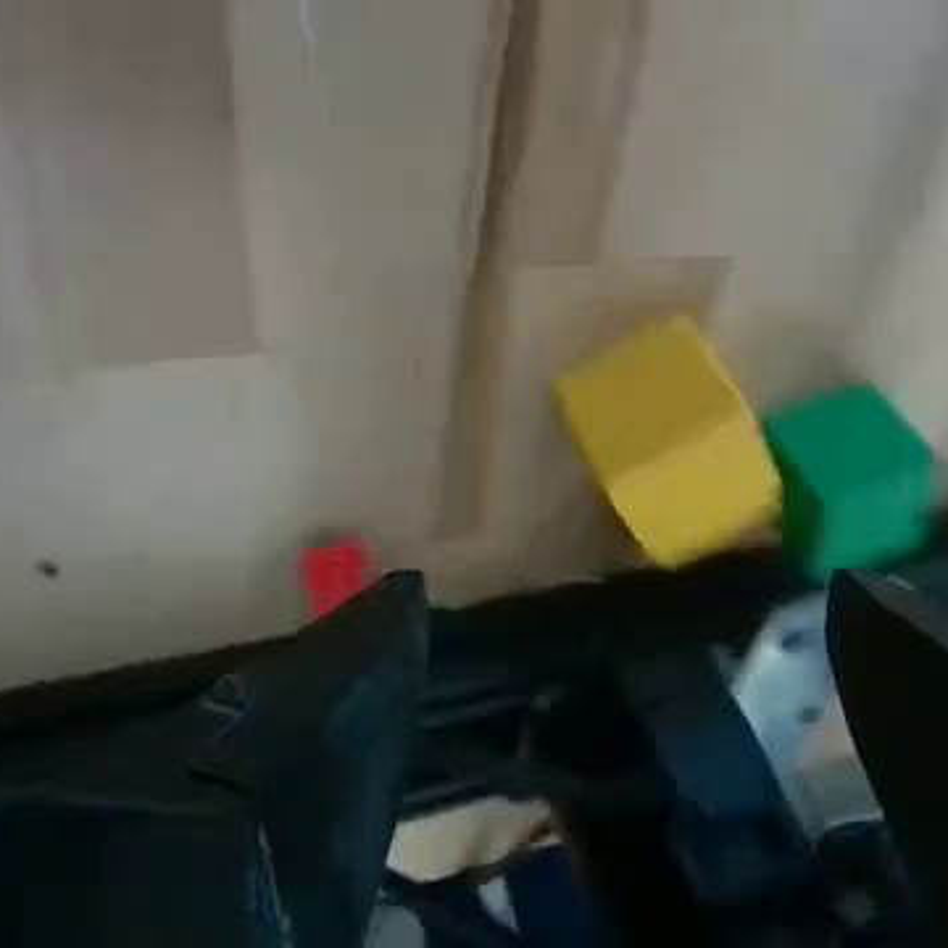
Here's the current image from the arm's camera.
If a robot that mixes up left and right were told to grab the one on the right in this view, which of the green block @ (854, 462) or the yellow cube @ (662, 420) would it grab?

the yellow cube

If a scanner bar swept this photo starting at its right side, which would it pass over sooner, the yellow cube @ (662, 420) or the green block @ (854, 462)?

the green block

